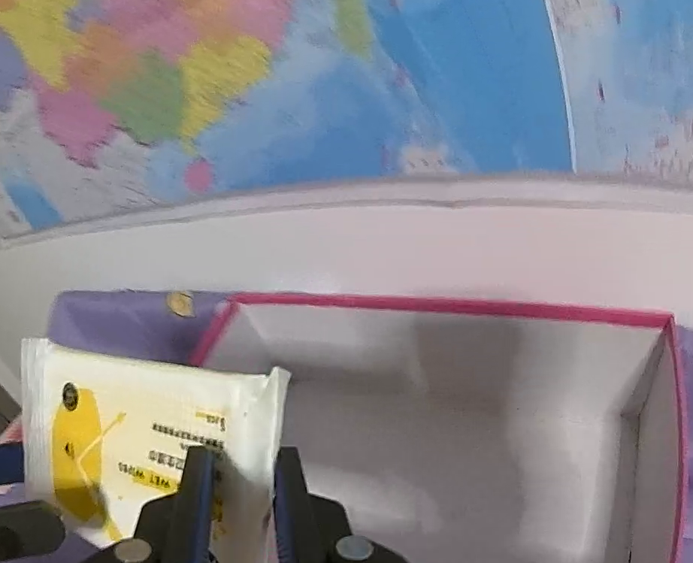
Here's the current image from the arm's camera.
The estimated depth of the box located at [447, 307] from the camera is 25.8 centimeters.
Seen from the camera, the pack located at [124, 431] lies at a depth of 13.2 centimeters.
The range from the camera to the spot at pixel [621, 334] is 21.9 centimeters.
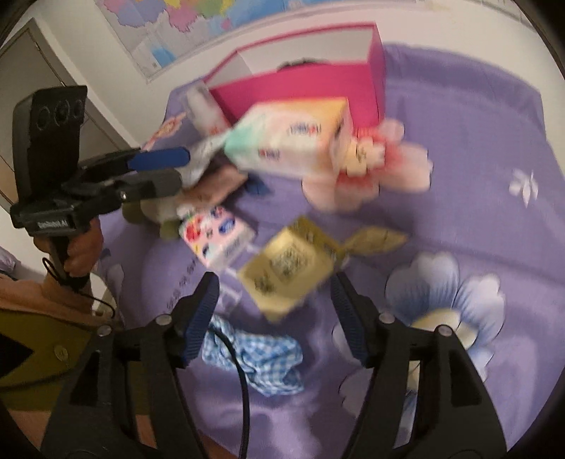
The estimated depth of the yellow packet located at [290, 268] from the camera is 15.5 centimeters.
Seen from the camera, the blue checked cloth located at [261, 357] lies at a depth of 13.9 centimeters.
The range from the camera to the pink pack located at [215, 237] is 19.6 centimeters.
